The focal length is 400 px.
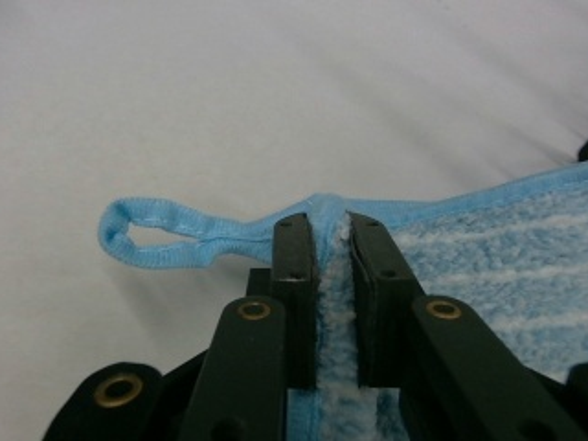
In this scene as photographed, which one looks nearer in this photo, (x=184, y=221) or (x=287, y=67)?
(x=184, y=221)

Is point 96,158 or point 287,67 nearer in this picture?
point 96,158

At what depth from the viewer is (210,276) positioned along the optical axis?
0.112 metres

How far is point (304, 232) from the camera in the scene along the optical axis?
91 mm

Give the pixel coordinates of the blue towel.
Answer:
(537, 267)

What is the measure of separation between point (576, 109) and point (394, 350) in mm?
152

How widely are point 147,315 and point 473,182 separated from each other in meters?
0.121

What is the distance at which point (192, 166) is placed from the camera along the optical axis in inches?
5.80

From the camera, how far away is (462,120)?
16.1 cm

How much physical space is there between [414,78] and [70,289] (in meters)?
0.155

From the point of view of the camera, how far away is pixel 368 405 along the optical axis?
0.079m

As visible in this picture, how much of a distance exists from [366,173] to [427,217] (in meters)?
0.037

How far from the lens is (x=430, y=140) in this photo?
15.6 centimetres

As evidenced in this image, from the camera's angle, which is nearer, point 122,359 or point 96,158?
point 122,359

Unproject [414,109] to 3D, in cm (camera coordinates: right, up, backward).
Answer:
(4.9, 4.5, -16.3)

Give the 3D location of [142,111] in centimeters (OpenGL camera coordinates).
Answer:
(-6.1, 4.4, -15.9)

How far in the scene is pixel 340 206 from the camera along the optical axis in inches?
4.75

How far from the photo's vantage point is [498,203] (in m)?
0.119
